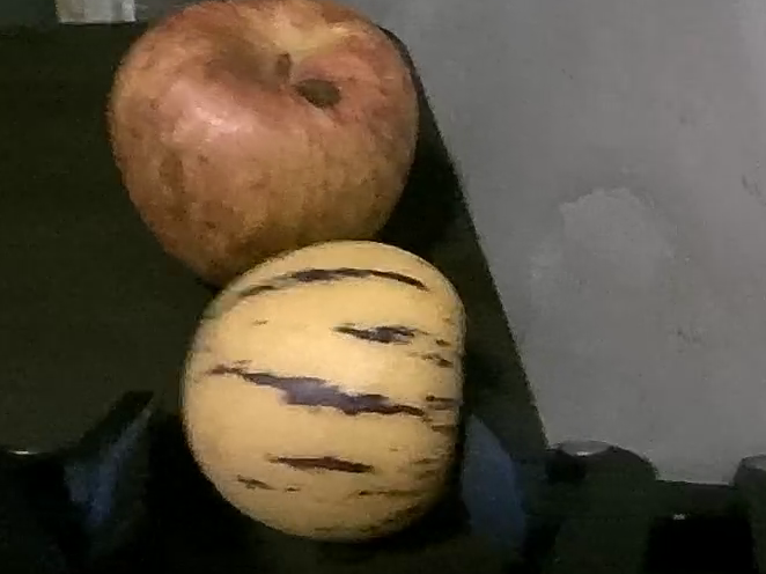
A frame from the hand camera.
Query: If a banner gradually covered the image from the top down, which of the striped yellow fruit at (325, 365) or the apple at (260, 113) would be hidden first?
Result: The apple
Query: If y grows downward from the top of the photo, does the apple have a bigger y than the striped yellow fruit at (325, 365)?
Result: No
